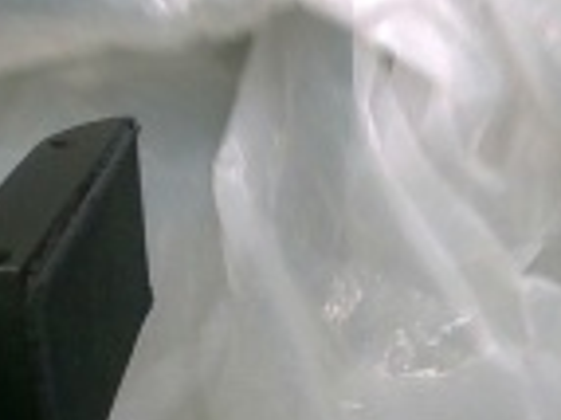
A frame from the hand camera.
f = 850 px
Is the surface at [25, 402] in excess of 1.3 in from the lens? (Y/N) Y
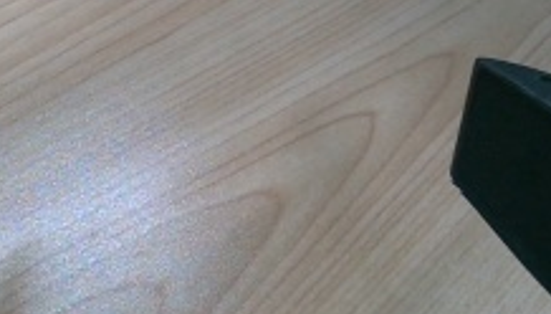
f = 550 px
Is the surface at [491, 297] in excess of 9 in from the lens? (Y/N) N
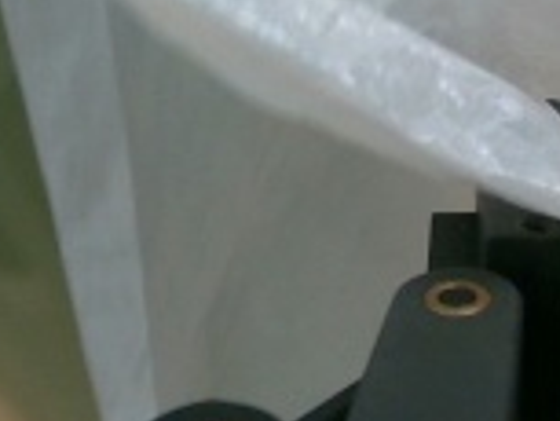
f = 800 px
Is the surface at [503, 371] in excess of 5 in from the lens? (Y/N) N
